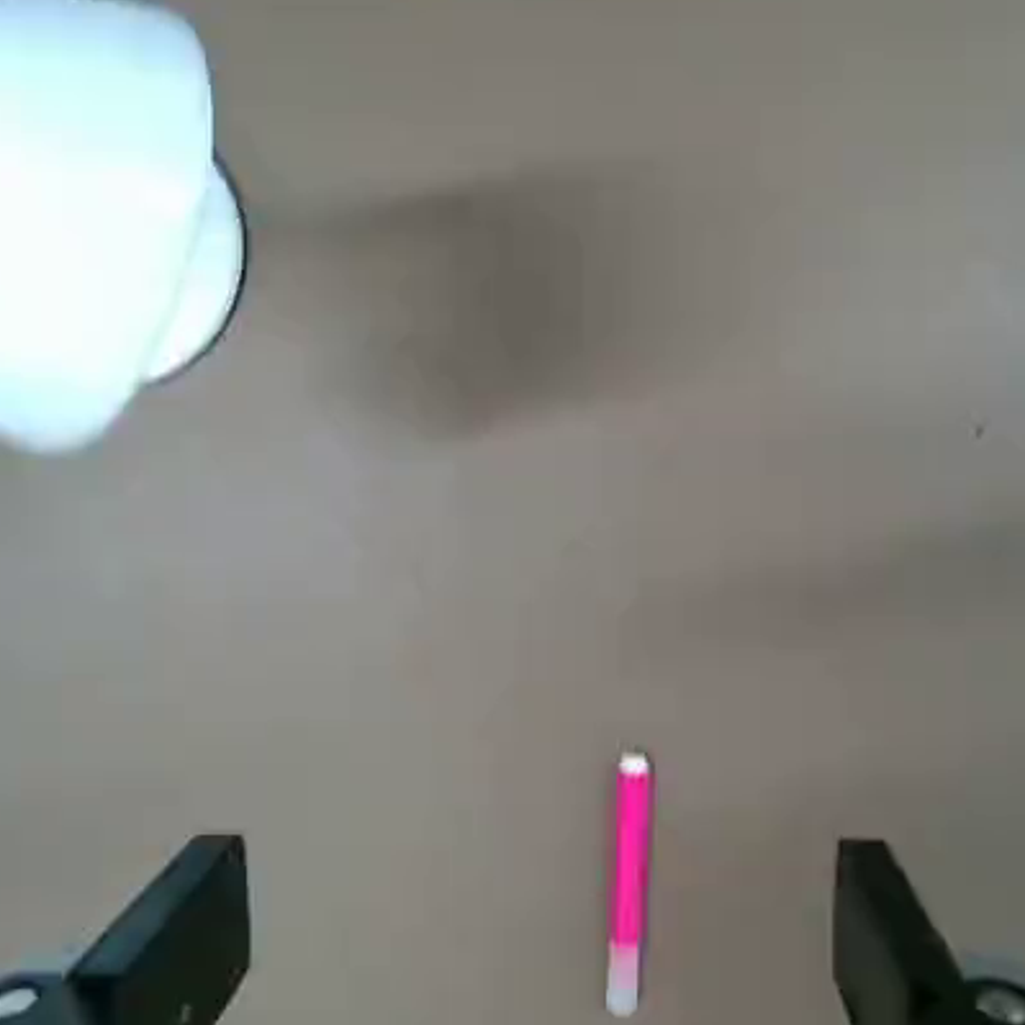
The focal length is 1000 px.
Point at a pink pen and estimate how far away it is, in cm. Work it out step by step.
Position in the image: (630, 887)
Edges: (622, 1016), (636, 754)
Size in the image = √((636 - 622)² + (1016 - 754)²) = 262 px
Actual size ≈ 13.7 cm
Distance from the camera = focal length × actual size / size in the image = 1000 × 13.7 / 262 = 52.3 cm
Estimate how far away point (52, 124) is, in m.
0.207
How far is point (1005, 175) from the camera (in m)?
0.489
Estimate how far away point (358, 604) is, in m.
0.502
